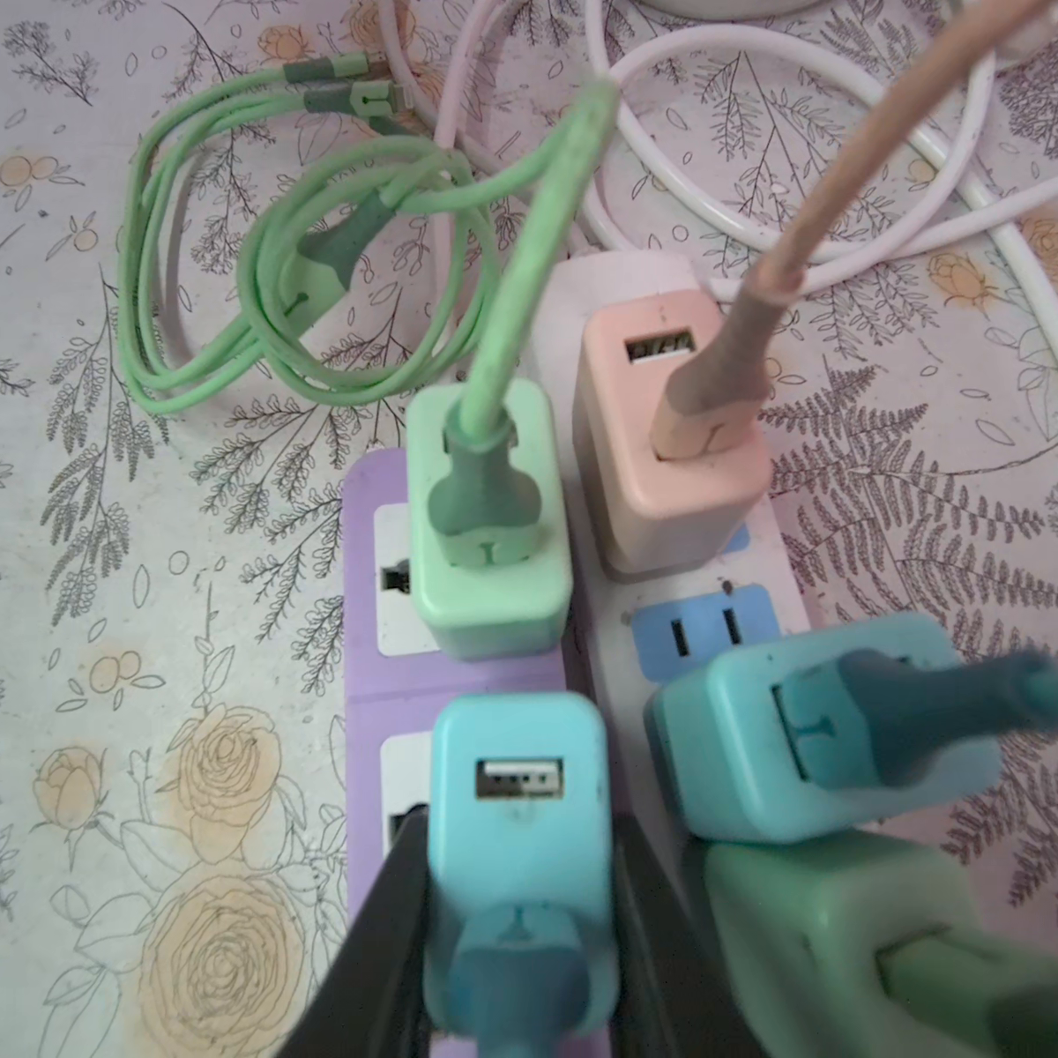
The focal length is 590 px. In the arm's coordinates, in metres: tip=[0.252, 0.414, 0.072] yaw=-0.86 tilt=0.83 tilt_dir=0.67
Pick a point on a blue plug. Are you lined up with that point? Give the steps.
Blue plug: at (519, 787)
Spot straight below the gripper: (515, 854)
Error right in the picture ~ -0.001 m
Error up in the picture ~ 0.010 m
Picture right, in the arm's axes = (cos(yaw), sin(yaw)) = (cos(-0.86), sin(-0.86)) = (0.652, -0.758)
Picture up, in the arm's axes = (-sin(yaw), cos(yaw)) = (0.758, 0.652)
Move = error right * picture right + error up * picture up = -0.001 * (0.652, -0.758) + 0.010 * (0.758, 0.652) = (0.007, 0.007) m
Target = tip + move = (0.252, 0.414) + (0.007, 0.007) = (0.259, 0.421) m
Distance to move = sqrt(0.007**2 + 0.007**2) = 0.010 m
Lined up (within 0.02 m)? 0.010 < 0.02, so yes
